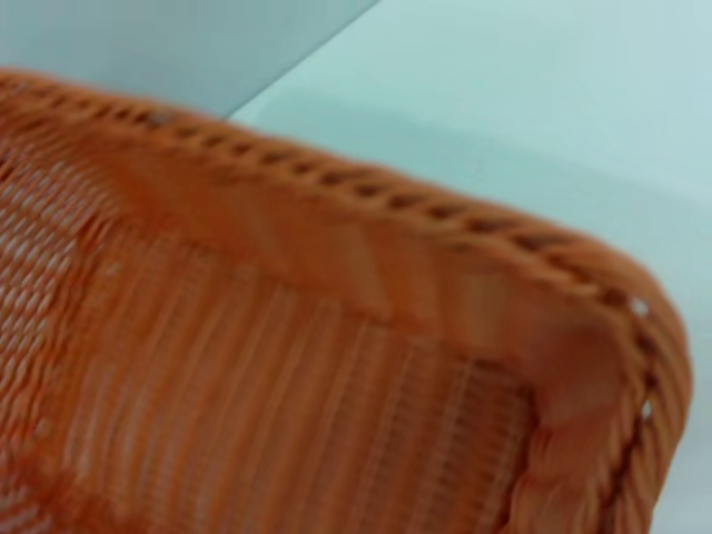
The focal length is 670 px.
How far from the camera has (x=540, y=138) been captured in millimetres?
306

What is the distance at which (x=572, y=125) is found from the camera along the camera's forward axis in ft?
0.987

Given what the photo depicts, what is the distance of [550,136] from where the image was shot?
0.998ft
